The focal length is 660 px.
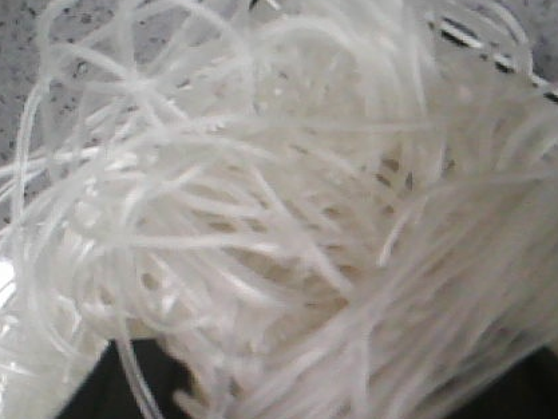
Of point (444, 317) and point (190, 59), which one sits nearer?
point (444, 317)

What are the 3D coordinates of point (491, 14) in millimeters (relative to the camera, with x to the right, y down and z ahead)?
(64, -59, 196)

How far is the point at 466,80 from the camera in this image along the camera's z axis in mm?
117

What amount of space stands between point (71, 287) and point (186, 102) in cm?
4.1

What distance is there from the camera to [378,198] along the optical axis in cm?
10.6

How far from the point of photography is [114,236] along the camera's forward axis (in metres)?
0.112

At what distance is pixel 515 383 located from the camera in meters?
0.091

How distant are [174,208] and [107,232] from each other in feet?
0.042

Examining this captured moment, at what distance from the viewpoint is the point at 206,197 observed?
0.110m

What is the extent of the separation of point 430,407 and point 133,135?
76 mm

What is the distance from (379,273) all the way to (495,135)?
3.7 centimetres

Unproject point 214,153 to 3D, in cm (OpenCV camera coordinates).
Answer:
(-1.1, -1.0, 11.2)

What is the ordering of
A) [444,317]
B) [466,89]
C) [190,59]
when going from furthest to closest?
1. [190,59]
2. [466,89]
3. [444,317]

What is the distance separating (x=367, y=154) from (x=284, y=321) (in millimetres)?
31

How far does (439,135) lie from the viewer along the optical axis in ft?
0.357

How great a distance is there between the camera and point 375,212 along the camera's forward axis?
105mm

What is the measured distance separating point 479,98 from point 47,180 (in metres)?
0.131

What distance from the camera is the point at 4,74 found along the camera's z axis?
0.658 feet

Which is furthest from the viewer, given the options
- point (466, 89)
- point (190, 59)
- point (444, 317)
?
point (190, 59)

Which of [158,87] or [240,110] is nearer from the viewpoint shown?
[240,110]

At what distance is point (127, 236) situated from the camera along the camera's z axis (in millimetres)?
110

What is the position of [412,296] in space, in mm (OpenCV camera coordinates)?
(20, 13, 96)

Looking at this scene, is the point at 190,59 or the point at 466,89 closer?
the point at 466,89
